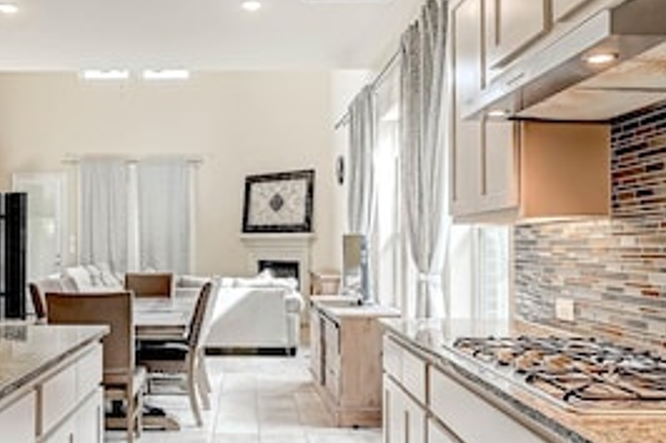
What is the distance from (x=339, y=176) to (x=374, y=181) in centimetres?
287

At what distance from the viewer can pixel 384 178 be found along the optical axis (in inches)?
252

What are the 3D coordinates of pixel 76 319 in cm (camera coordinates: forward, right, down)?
(398, -143, 54)

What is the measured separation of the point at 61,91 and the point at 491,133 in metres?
9.18

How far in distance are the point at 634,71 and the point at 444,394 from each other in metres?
1.07

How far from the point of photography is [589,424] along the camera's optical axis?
143 centimetres

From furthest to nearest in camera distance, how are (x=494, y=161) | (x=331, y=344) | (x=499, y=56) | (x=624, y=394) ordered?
(x=331, y=344) > (x=494, y=161) > (x=499, y=56) > (x=624, y=394)

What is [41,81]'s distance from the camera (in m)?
10.5

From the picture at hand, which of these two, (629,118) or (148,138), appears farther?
(148,138)

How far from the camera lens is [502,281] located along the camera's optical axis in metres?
4.04

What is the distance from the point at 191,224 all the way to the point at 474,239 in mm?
6675

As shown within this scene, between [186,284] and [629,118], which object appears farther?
[186,284]

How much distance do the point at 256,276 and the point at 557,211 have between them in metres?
7.81

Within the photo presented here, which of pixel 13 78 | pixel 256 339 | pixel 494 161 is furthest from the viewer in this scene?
pixel 13 78

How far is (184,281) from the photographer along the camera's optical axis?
9027mm

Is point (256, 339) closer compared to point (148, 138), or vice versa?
point (256, 339)

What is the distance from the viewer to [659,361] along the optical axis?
2131 mm

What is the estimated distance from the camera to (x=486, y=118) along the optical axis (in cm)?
269

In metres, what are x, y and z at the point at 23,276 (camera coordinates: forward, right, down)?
(10.09, -4.41, 0.78)

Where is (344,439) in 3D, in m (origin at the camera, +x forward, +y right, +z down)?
(4.64, 0.05, 1.36)

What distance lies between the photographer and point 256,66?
6050 mm

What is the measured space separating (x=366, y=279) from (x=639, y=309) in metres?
4.02

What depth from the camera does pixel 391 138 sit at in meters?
6.24
